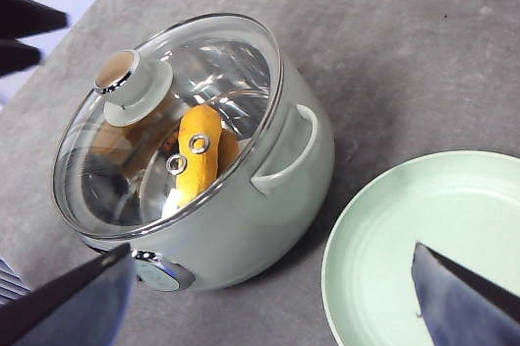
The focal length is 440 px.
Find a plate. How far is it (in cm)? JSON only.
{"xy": [498, 214], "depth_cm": 34.3}
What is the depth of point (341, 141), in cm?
46.1
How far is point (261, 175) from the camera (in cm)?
32.8
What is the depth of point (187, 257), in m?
0.350
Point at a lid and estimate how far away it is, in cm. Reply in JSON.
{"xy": [175, 110], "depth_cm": 48.7}
